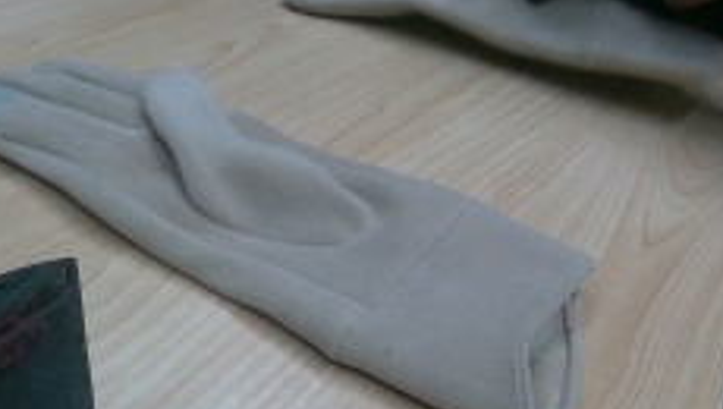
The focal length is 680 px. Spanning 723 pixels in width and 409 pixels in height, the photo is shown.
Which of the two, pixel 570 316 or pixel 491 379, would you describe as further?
pixel 570 316

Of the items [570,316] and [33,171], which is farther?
[33,171]

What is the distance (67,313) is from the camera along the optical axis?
0.267ft

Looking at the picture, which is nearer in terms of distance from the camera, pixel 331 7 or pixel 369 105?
pixel 369 105

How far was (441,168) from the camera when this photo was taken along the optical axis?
280 millimetres

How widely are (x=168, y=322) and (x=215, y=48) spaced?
194 millimetres

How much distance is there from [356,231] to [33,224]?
0.346ft

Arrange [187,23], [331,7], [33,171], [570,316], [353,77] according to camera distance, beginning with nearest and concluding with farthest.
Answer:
[570,316] < [33,171] < [353,77] < [187,23] < [331,7]

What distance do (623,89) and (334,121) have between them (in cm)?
16.7

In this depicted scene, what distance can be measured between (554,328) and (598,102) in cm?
18.3

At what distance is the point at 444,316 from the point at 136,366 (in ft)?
0.283

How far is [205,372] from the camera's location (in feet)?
0.583

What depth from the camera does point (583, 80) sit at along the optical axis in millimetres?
374

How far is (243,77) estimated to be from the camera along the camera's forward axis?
0.326 metres

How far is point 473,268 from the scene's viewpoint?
21.2 cm

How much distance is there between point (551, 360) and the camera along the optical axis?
19.5 centimetres

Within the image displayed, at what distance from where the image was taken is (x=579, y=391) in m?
0.185

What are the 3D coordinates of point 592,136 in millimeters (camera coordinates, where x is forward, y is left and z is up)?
(322, -106, 31)

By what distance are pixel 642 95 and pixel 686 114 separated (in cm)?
2.5

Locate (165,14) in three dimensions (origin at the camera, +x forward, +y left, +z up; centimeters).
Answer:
(37.9, 10.7, 10.3)

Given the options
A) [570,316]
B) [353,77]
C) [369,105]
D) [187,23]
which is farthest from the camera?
[187,23]

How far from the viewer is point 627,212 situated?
0.271 meters

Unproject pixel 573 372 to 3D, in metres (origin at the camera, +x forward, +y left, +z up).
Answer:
(0.189, -0.059, -0.047)
